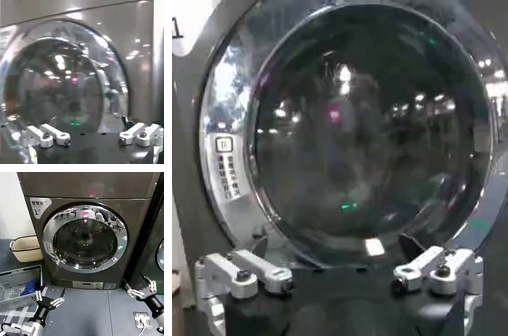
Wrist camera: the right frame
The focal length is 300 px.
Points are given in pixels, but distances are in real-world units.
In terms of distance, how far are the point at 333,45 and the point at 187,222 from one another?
15.13 inches

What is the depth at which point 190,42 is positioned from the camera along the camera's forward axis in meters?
0.45

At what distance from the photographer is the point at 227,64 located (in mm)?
444

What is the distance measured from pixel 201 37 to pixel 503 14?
56.9 centimetres

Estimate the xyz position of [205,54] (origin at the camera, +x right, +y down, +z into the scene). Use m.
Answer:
(-0.206, -0.174, 0.450)

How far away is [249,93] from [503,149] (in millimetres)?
469

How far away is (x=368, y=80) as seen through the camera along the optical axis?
0.57 meters

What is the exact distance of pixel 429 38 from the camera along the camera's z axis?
0.53 metres

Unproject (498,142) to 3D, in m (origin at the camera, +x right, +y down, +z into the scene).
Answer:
(0.295, -0.047, 0.579)

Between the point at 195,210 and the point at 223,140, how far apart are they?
125 millimetres

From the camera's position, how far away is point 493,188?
0.59 metres

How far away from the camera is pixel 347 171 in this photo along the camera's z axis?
1.926 ft

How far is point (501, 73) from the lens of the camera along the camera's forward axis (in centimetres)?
56.2

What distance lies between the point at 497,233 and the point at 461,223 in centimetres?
14.4

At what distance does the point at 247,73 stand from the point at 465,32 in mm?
378

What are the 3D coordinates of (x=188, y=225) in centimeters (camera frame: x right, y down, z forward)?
(-24.8, 9.5, 47.8)

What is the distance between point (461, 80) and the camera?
1.842 ft

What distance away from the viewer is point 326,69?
538mm
